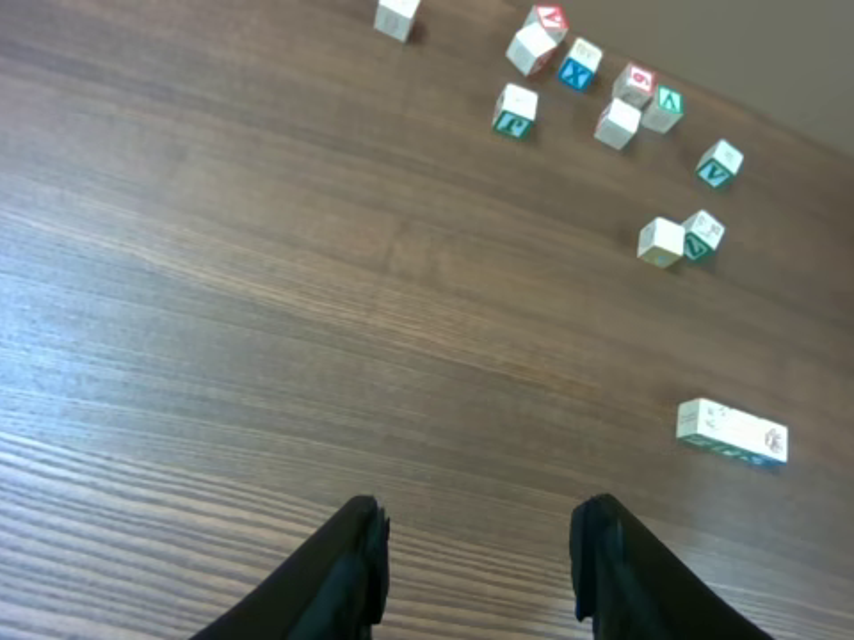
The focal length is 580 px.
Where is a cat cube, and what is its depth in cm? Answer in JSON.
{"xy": [513, 121], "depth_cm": 51.3}
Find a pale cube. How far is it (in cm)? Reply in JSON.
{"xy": [620, 118], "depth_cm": 54.2}
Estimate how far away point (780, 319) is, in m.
0.563
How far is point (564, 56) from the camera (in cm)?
59.0
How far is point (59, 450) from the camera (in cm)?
33.3
